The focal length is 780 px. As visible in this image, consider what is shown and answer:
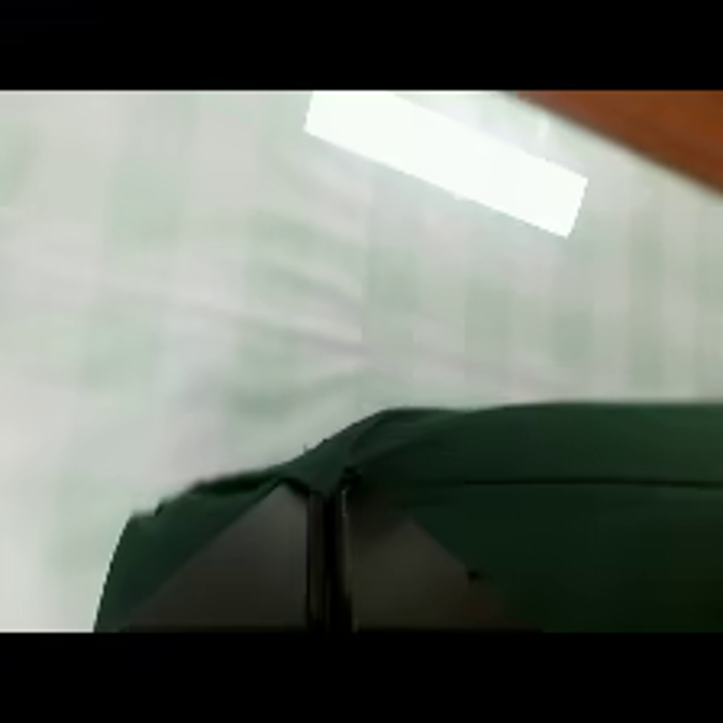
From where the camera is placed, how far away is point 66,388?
14.74 inches

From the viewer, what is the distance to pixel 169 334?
0.406 meters

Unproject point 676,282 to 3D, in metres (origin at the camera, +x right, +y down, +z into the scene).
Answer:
(0.274, -0.074, 0.625)

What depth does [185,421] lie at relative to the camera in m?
0.400

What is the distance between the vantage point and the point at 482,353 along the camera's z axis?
510mm

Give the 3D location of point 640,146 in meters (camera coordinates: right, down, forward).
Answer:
(0.249, -0.187, 0.635)

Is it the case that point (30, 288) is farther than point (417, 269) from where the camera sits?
No

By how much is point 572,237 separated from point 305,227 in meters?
0.225

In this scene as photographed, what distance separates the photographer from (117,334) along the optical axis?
15.47 inches

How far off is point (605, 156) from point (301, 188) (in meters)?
0.279

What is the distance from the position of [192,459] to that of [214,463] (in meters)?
0.012

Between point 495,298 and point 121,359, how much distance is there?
0.258 m

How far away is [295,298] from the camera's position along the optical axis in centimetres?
45.0

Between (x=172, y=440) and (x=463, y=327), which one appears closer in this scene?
(x=172, y=440)

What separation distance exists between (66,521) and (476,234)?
322 mm

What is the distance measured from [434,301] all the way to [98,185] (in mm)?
216

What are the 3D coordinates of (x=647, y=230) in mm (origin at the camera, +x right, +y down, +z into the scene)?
(248, -115, 619)

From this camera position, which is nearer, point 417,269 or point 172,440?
point 172,440

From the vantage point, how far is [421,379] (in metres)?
0.481

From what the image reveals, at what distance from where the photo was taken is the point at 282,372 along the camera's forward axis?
17.07 inches

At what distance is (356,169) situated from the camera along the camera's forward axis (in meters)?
0.489
